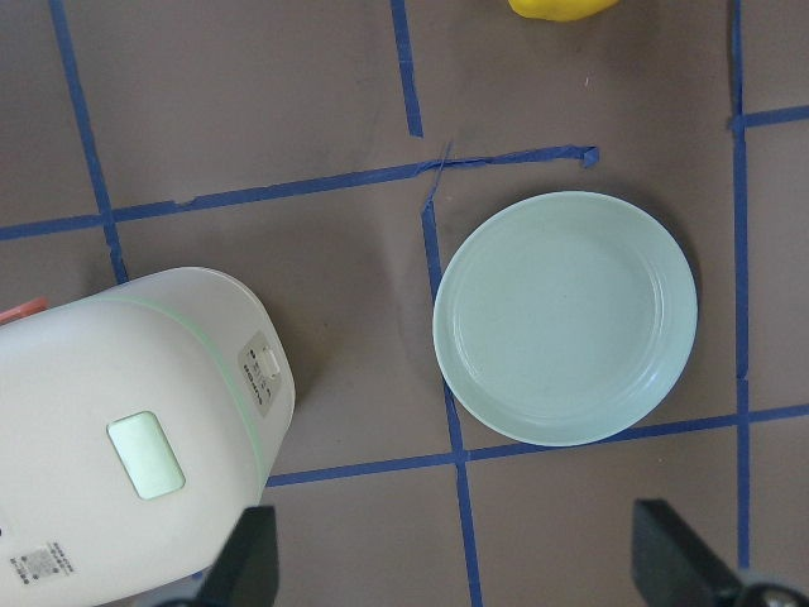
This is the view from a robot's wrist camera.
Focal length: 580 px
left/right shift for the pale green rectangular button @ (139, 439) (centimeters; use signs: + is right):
-14.6
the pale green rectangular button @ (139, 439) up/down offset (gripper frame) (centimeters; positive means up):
-2.1
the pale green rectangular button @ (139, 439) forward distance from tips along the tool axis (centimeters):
13.1
